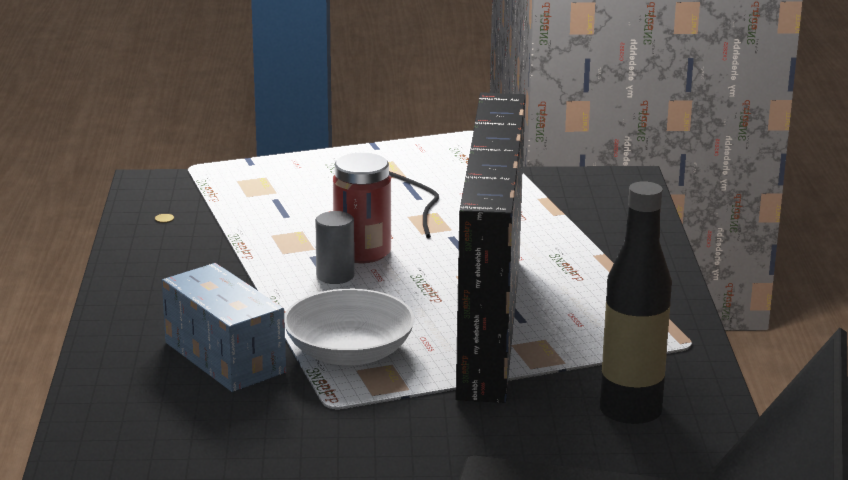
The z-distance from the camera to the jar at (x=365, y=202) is 1.95 m.
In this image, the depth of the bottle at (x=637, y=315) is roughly 1.64 m.
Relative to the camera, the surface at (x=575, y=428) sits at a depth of 1.68 m.
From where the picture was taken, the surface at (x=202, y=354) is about 1.76 m away.
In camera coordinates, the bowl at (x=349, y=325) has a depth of 1.84 m.
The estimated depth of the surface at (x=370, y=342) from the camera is 1.81 m.
